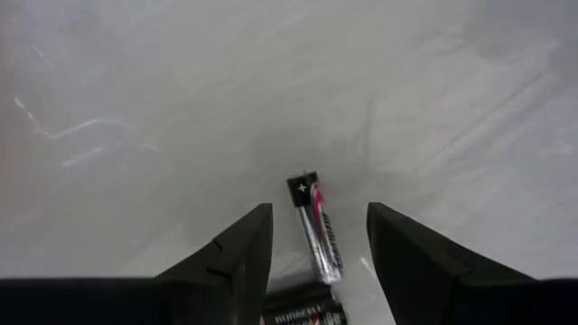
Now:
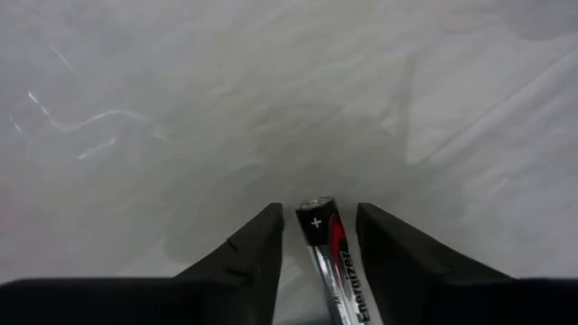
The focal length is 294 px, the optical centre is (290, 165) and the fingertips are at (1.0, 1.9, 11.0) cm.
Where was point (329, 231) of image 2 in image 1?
[311, 195]
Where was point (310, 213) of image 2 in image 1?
[297, 180]
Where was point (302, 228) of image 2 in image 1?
[292, 196]
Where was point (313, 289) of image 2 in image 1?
[299, 254]
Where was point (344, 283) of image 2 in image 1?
[323, 237]
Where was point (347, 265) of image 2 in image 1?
[325, 222]
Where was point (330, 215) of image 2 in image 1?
[312, 182]
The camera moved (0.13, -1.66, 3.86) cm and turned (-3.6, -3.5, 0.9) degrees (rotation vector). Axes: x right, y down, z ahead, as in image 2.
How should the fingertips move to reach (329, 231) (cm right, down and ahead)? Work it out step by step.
In image 1: (311, 195)
Lens distortion: small
Without the rotation = (311, 195) rotated by (3.6, 3.5, -0.9) degrees = (329, 176)
Disparity in y = 176 - 231 = -55 px
Pixels from centre = 176 - 165 = 11 px
Depth = (focal length * move down - pixels from centre * move ahead) / disparity = (294 * (-1.66) - 11 * 3.86) / (-55) = (-488.04 - 42.46) / (-55) = -530.5 / (-55) = 9.6 cm
Right of the camera = (x - centre x) * depth / focal length = (329 - 290) * 9.6 / 294 = 1.3 cm
Down from the camera = (y - centre y) * depth / focal length = (231 - 165) * 9.6 / 294 = 2.2 cm
From the fingertips = (right, down, depth) - fingertips = (1.3, 2.2, 9.6) - (1.0, 1.9, 11.0) = (0.3, 0.3, -1.4) cm
Between the fingers? yes
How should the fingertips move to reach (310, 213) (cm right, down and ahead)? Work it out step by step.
In image 1: (297, 180)
Lens distortion: small
Without the rotation = (297, 180) rotated by (3.6, 3.5, -0.9) degrees = (315, 161)
Disparity in y = 161 - 213 = -52 px
Pixels from centre = 161 - 165 = -4 px
Depth = (focal length * move down - pixels from centre * move ahead) / disparity = (294 * (-1.66) - (-4) * 3.86) / (-52) = (-488.04 - (-15.44)) / (-52) = -472.6 / (-52) = 9.1 cm
Right of the camera = (x - centre x) * depth / focal length = (310 - 290) * 9.1 / 294 = 0.6 cm
Down from the camera = (y - centre y) * depth / focal length = (213 - 165) * 9.1 / 294 = 1.5 cm
From the fingertips = (right, down, depth) - fingertips = (0.6, 1.5, 9.1) - (1.0, 1.9, 11.0) = (-0.4, -0.4, -1.9) cm
Between the fingers? maybe
